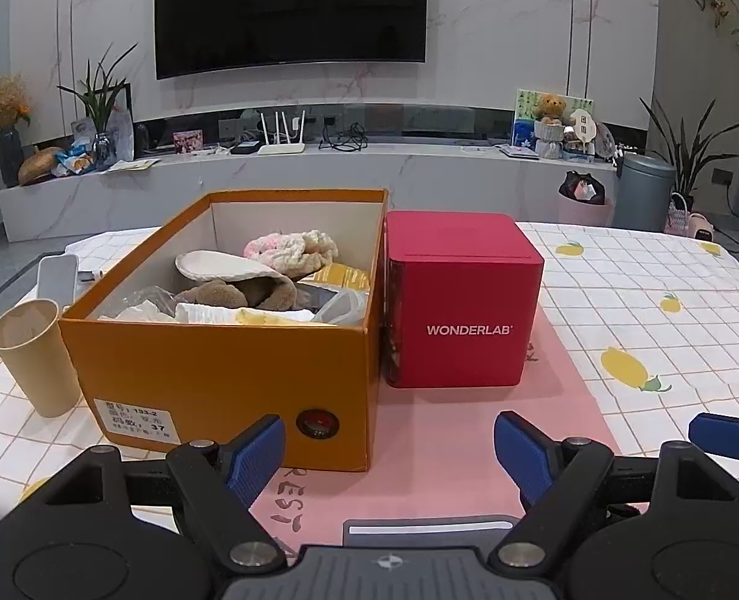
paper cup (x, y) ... (35, 352)
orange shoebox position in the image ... (216, 369)
